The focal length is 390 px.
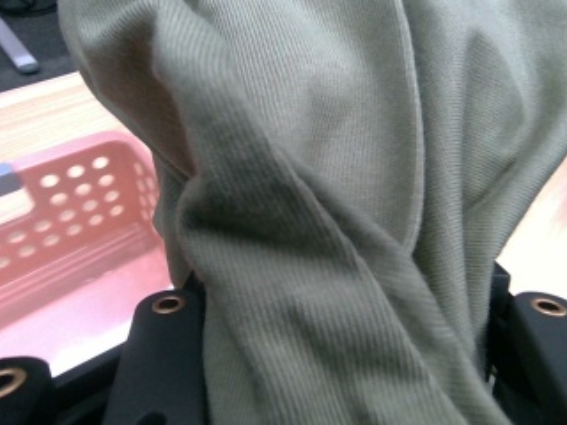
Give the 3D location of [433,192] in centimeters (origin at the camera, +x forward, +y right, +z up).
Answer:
(6.8, 2.7, 0.4)

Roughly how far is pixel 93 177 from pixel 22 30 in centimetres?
188.9

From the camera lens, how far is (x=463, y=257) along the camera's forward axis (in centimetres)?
6.9

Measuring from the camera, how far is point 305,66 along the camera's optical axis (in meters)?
0.070

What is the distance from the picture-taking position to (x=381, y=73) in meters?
0.073

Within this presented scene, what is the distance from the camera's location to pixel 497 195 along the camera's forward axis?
0.072m

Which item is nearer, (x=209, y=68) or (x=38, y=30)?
(x=209, y=68)

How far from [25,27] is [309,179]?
6.967 ft

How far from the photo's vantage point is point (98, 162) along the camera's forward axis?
0.248 metres

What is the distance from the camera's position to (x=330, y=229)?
60mm

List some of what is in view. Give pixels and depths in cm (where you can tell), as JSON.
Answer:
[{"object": "basket wall", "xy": [39, 222], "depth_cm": 25.1}, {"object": "cloth", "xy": [339, 195]}]

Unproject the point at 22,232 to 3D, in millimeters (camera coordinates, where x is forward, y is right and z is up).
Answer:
(247, -164, -13)

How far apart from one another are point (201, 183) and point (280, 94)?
21mm

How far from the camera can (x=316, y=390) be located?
2.21 inches

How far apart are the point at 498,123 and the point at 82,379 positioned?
8.9cm

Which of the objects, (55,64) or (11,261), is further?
(55,64)

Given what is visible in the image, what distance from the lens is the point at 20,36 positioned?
5.394ft

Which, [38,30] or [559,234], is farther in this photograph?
[38,30]
